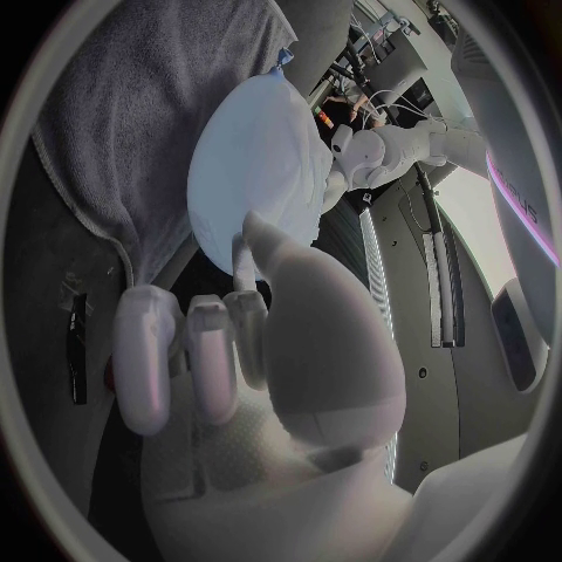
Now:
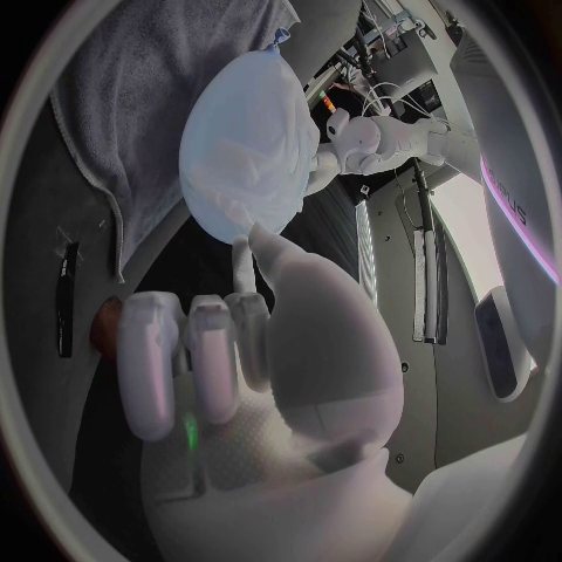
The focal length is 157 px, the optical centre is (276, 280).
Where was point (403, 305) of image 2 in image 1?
[416, 309]
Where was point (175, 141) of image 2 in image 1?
[181, 177]
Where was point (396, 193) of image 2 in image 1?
[398, 197]
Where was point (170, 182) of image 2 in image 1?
[178, 218]
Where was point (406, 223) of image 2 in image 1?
[413, 227]
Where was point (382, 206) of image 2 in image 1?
[385, 212]
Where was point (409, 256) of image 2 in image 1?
[419, 261]
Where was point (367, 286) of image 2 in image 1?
[378, 297]
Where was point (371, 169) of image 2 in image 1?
[378, 181]
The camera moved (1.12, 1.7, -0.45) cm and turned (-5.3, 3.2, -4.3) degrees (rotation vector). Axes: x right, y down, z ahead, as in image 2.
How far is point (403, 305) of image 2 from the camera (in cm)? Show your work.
In image 1: (416, 309)
Lens distortion: too large to triangulate
Depth by eye ≈ 112.7 cm
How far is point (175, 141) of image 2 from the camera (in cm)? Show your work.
In image 1: (181, 177)
Lens distortion: too large to triangulate
Depth by eye ≈ 13.8 cm
